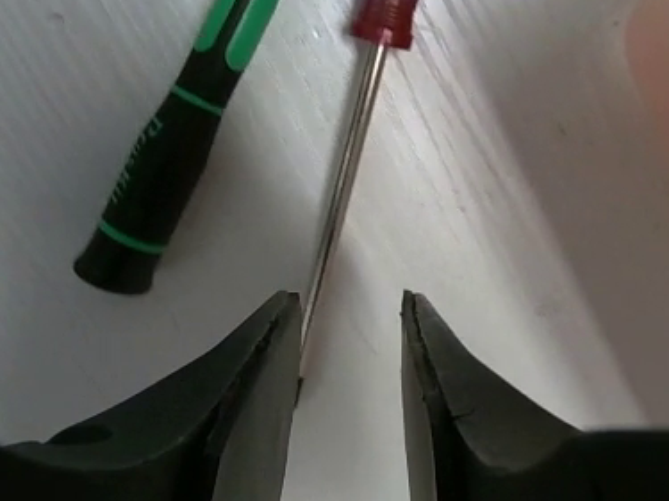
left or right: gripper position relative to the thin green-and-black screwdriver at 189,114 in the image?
right
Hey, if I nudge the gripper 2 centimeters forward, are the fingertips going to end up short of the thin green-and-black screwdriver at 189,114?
yep
